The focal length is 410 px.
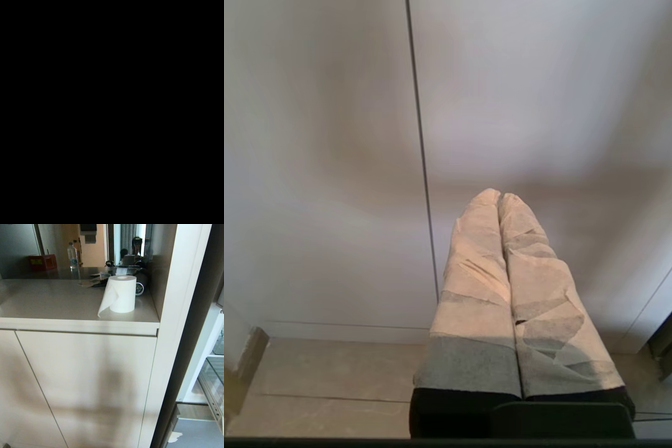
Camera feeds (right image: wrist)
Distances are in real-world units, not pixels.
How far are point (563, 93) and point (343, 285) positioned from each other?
0.575 metres

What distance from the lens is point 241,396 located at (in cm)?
95.4

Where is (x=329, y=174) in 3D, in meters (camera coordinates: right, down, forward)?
(-0.171, -0.071, 0.590)

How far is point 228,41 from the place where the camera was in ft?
1.439

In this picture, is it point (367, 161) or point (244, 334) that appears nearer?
point (367, 161)

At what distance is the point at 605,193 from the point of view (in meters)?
0.602

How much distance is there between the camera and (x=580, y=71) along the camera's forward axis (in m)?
0.452

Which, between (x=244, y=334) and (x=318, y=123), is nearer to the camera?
(x=318, y=123)

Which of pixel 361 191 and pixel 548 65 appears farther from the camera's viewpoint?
pixel 361 191

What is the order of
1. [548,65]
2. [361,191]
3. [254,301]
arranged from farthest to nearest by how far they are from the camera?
[254,301] > [361,191] > [548,65]

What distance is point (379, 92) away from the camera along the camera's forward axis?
0.483m

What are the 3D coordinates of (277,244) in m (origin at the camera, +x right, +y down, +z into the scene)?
(-0.302, 0.036, 0.725)

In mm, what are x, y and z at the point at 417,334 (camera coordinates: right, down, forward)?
(-77, 277, 1014)

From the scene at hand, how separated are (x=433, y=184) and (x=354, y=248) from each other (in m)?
0.225

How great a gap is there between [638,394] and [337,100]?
0.995 metres

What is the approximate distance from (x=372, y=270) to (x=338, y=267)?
0.213ft

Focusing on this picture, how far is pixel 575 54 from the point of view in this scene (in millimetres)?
437

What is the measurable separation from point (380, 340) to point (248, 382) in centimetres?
33.1

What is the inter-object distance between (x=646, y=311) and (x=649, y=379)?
0.269m

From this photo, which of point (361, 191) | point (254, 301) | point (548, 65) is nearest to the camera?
point (548, 65)

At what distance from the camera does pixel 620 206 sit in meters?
0.623

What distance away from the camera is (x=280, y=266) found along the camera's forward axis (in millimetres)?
779

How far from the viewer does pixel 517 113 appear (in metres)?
0.501
